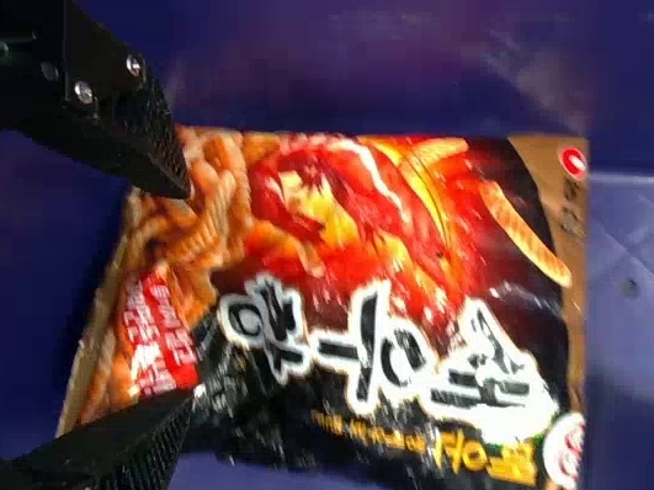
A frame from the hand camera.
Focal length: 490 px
Measure longest side of the snack bag at (362, 301). In mm, please. Just the number.
190
The snack bag at (362, 301) — depth? In mm, please. Just the number.
182
how wide would u say the snack bag at (362, 301) is
In mm, please. Just the number.
135
